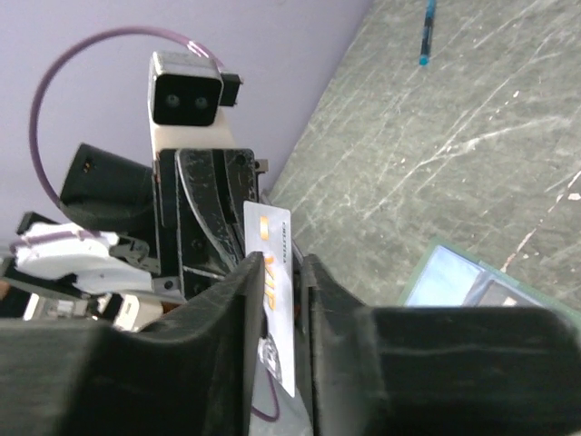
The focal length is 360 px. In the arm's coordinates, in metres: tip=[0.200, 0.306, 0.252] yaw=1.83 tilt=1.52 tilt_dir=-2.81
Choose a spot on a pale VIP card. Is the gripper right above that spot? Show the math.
Pale VIP card: pixel (267, 222)
Spot straight below the gripper: (293, 256)
Error right in the image: about -0.011 m
Error up in the image: about 0.021 m
Image right, in the arm's axes = (cos(yaw), sin(yaw)) = (cos(1.83), sin(1.83)) = (-0.256, 0.967)
Image up, in the arm's axes = (-sin(yaw), cos(yaw)) = (-0.967, -0.256)
Move = error right * image right + error up * image up = -0.011 * (-0.256, 0.967) + 0.021 * (-0.967, -0.256) = (-0.017, -0.016) m
New position = tip + move = (0.200, 0.306) + (-0.017, -0.016) = (0.183, 0.290) m
Length of the move = sqrt((-0.017)^2 + (-0.016)^2) = 0.023 m
Lined up (within 0.02 m)? 0.023 >= 0.02, so no
